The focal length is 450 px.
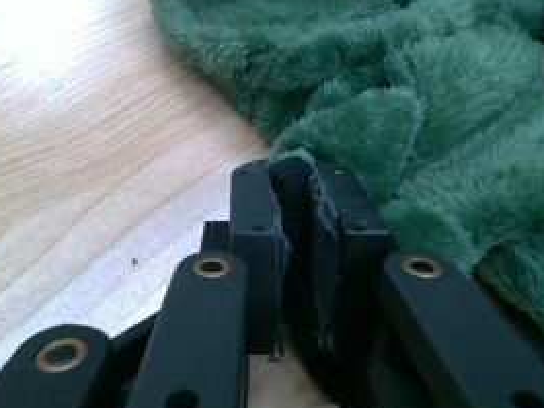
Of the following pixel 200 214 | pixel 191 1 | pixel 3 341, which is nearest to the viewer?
pixel 3 341

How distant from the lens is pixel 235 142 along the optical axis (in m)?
0.125

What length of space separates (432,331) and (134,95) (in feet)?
0.333

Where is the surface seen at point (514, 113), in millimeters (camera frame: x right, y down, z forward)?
(67, -25, 126)

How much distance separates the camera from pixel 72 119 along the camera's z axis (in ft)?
0.384

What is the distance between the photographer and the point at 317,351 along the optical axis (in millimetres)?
85

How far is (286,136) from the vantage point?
0.102 m

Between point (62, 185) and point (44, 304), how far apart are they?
0.098 feet

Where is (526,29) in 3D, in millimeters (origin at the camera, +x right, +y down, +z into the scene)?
(76, -52, 136)

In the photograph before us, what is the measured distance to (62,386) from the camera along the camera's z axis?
5.2 centimetres

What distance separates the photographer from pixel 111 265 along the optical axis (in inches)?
3.96

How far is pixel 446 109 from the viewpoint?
11.7cm

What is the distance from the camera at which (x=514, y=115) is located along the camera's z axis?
126 millimetres

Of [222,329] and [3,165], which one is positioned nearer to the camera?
[222,329]

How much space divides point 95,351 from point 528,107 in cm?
12.8

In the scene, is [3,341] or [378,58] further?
[378,58]

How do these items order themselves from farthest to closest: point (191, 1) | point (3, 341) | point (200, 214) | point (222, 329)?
point (191, 1) > point (200, 214) > point (3, 341) > point (222, 329)

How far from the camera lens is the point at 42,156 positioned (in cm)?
11.0

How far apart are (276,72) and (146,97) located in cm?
4.0

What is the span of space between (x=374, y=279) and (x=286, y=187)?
28 mm

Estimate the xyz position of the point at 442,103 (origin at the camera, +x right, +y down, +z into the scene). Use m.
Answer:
(0.044, -0.026, 0.117)

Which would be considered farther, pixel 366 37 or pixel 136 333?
pixel 366 37

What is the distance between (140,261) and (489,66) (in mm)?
104
